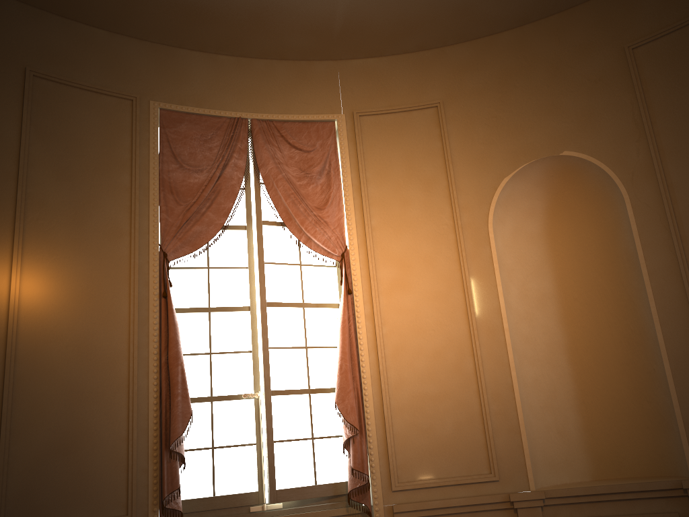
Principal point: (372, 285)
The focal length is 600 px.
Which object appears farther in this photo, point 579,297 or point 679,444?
point 579,297

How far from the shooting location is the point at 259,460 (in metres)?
3.98

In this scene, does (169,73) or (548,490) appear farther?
(169,73)

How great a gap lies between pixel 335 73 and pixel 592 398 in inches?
124

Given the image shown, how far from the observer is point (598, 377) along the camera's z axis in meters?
4.27

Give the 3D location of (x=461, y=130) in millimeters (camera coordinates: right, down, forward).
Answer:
(683, -1184, 4537)

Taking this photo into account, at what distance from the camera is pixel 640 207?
3.95 metres

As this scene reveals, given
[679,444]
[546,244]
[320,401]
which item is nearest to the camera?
[679,444]

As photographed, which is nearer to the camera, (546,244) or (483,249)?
(483,249)

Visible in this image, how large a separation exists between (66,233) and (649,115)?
3.86m

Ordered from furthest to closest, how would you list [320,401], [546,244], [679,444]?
1. [546,244]
2. [320,401]
3. [679,444]

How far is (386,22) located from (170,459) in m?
3.37

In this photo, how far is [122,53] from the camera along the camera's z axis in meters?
4.23

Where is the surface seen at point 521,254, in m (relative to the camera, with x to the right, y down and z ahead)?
(1.14, -0.24, 4.54)

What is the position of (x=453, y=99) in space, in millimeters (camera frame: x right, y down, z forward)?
(627, -1439, 4615)

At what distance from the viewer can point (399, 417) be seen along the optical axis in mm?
4017

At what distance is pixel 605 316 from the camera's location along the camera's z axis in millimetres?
4301

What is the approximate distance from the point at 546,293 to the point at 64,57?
3.76 meters

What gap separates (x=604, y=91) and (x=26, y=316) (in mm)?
4021

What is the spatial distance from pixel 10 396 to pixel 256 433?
1470mm

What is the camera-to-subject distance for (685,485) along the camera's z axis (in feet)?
11.3

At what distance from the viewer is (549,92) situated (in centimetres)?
440

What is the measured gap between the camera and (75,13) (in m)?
4.03
